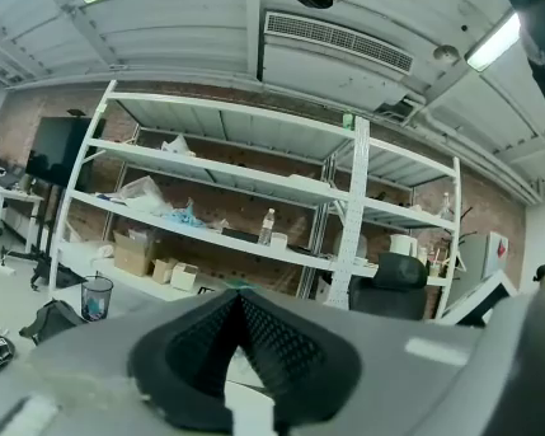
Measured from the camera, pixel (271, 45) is one thousand one hundred sixty-two millimetres away.
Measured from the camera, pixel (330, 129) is one thousand one hundred four millimetres away.
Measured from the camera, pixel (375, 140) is one thousand one hundred fifty-eight millimetres away.
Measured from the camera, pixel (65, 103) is one thousand three hundred thirty-nine millimetres away.
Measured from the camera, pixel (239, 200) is one thousand six hundred thirty-four millimetres away.
